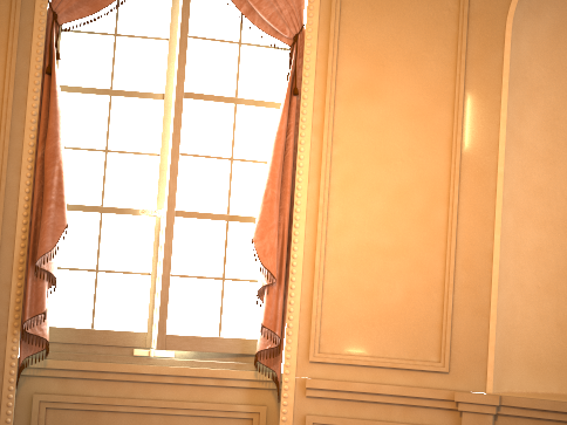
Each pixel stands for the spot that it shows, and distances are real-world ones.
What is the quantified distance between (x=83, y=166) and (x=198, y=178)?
61 centimetres

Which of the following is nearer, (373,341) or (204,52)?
(373,341)

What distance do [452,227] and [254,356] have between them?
4.13ft

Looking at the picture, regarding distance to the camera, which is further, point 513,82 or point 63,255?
point 63,255

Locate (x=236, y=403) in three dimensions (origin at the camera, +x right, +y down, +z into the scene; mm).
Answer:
(-248, 1001, 5442)

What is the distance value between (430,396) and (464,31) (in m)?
1.80

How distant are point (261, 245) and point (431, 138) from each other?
3.28ft

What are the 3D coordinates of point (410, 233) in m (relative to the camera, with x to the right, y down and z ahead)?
(0.63, 0.11, 5.14)

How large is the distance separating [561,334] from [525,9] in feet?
5.35

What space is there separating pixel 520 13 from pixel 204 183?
182 cm

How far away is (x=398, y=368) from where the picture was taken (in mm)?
5095

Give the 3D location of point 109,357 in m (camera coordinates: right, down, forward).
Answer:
(-0.90, 0.75, 5.38)

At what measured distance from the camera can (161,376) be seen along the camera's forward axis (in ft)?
17.7

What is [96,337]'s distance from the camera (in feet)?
17.7

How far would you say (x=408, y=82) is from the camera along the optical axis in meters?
5.22

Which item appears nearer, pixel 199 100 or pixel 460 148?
pixel 460 148

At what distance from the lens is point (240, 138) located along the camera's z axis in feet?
18.0

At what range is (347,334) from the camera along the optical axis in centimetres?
517

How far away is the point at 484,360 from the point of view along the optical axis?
496 cm

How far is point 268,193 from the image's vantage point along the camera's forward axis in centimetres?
521

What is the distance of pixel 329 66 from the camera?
5.29 m
